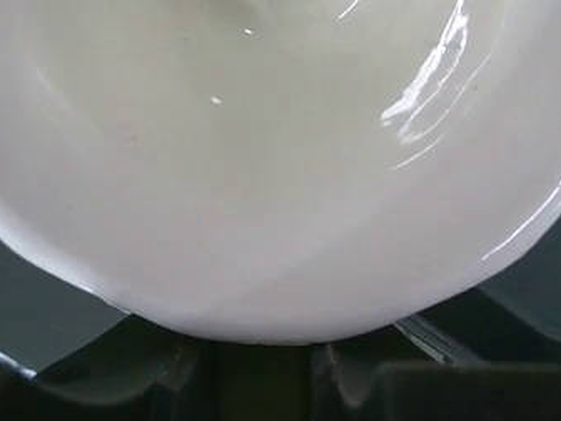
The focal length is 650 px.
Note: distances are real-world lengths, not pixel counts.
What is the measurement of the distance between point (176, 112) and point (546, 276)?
0.14 m

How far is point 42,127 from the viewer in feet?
0.29

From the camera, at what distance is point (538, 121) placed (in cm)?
8.0

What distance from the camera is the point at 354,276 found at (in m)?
0.09

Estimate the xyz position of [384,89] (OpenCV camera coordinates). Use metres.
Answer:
(0.017, -0.019, 0.102)

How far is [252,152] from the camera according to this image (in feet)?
0.33

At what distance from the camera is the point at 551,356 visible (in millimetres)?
205

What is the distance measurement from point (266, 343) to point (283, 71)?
0.158ft

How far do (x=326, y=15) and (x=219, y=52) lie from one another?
0.02 metres

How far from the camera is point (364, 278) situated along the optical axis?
0.09m

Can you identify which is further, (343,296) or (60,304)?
(60,304)

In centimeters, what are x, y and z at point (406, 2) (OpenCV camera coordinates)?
(2.1, -3.5, 10.7)

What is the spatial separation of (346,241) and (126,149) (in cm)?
3.5

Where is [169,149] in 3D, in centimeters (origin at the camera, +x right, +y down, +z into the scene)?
(-1.7, -0.9, 9.9)

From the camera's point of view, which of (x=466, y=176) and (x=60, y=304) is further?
(x=60, y=304)

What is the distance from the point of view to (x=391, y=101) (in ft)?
0.33

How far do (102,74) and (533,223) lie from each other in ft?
0.21

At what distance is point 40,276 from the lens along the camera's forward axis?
223 millimetres

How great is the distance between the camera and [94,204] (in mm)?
88

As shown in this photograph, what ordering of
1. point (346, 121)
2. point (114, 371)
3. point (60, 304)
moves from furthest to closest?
point (60, 304)
point (346, 121)
point (114, 371)

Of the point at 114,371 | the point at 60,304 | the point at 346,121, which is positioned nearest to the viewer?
the point at 114,371

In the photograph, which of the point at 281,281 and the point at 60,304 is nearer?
the point at 281,281
